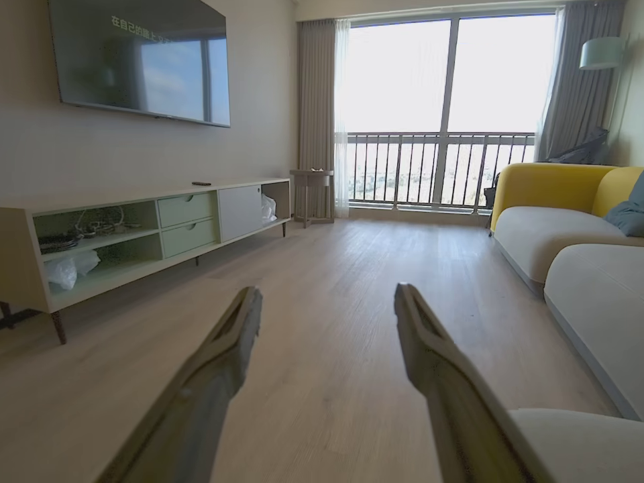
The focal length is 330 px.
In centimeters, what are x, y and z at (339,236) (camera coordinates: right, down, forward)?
(14.6, -4.1, 284.0)

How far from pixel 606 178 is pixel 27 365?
3093 mm

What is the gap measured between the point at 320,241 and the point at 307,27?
223.5 cm

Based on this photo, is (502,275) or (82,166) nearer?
(82,166)

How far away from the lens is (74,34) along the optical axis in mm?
1322

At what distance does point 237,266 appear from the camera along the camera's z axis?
2.086m

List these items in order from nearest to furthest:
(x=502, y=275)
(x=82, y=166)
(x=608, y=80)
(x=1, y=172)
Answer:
1. (x=1, y=172)
2. (x=82, y=166)
3. (x=502, y=275)
4. (x=608, y=80)

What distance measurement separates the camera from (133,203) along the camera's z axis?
139.2 cm

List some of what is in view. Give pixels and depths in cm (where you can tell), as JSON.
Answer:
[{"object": "long TV cabinet", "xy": [117, 235], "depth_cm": 139.3}, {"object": "balcony window", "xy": [439, 113]}]

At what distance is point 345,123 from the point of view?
3.528 metres

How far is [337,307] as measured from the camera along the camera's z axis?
152.2 centimetres

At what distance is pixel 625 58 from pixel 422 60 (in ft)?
5.466

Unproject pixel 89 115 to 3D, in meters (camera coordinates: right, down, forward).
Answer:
(-1.056, -0.572, 1.485)

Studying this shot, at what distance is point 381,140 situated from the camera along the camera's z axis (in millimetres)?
3566

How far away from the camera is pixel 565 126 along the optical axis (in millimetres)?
2964

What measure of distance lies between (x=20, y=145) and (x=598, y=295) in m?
2.106

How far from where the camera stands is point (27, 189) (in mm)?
1295

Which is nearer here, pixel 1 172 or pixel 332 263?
pixel 1 172
